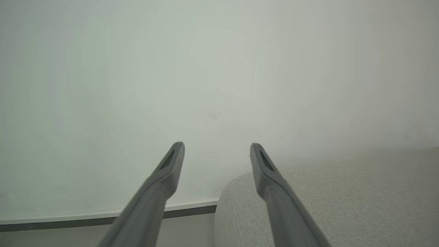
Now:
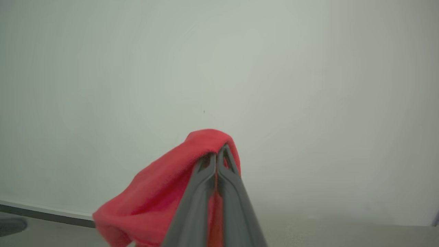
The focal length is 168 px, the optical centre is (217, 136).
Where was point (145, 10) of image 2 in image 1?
out of view
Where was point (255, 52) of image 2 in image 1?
out of view
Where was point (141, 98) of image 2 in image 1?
[120, 63]
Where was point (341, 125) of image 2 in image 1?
[361, 45]
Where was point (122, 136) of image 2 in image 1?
[113, 114]
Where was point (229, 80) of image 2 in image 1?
[220, 14]
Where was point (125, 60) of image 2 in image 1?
[87, 18]
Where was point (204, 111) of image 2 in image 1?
[199, 61]
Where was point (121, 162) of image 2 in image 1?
[121, 143]
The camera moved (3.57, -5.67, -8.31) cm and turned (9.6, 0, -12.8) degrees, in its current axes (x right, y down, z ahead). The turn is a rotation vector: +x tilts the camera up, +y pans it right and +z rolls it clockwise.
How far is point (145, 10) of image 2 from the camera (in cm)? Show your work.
In image 1: out of view, so can't triangulate
Depth by eye ≈ 57.1 cm
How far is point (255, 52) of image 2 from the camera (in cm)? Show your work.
In image 1: out of view, so can't triangulate
Depth by eye ≈ 61.1 cm
